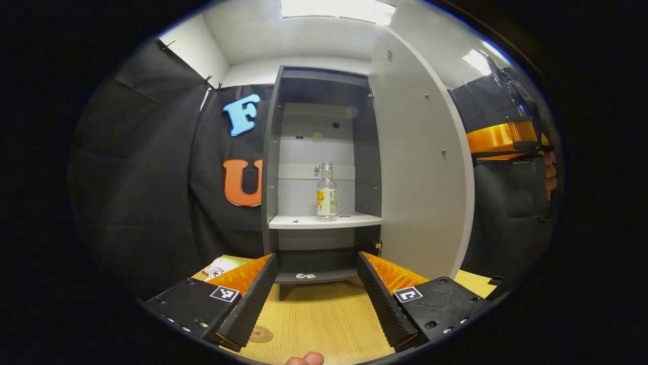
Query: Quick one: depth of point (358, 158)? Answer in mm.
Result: 673 millimetres
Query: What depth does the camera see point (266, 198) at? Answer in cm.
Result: 38.6 centimetres
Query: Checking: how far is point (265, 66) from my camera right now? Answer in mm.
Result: 1224 millimetres
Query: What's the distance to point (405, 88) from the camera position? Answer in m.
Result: 0.311 metres
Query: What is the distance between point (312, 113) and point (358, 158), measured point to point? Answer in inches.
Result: 12.7 inches
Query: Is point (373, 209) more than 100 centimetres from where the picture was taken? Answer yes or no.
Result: no
